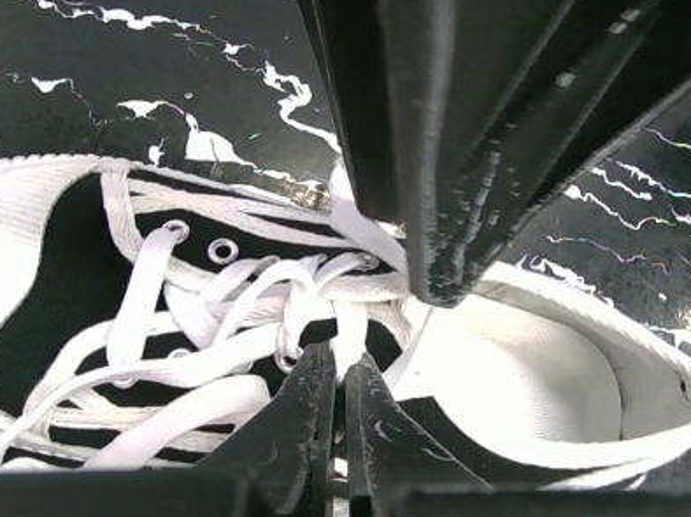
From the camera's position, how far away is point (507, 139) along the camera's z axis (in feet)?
0.412

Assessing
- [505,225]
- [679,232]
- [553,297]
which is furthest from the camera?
[679,232]

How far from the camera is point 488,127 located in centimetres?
12.5

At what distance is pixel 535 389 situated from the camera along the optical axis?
224 millimetres

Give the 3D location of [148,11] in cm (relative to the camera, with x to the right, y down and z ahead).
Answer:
(-7.8, -9.8, 27.4)

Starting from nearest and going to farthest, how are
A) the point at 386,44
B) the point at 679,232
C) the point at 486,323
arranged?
1. the point at 386,44
2. the point at 486,323
3. the point at 679,232

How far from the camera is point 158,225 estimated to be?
7.94 inches

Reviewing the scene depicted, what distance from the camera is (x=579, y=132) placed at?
0.440 ft

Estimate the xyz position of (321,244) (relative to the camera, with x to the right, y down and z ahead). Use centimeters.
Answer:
(-0.7, -0.4, 19.5)

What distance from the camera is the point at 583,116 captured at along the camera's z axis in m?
0.130

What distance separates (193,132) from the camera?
0.860 feet

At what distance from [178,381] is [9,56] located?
0.158 meters

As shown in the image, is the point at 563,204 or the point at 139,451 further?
the point at 563,204

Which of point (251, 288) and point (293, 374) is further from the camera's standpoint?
point (251, 288)

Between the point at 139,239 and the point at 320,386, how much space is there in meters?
0.095

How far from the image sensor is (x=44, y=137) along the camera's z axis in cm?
24.7

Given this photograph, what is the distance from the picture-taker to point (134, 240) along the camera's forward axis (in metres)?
0.197

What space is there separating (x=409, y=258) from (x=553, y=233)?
164 millimetres

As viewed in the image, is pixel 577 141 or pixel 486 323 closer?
pixel 577 141

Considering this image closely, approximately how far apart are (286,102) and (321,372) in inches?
6.57

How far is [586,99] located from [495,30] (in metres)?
0.025

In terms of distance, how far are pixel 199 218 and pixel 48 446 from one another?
76 millimetres

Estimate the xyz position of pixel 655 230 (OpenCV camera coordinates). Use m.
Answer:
(0.138, -0.012, 0.303)
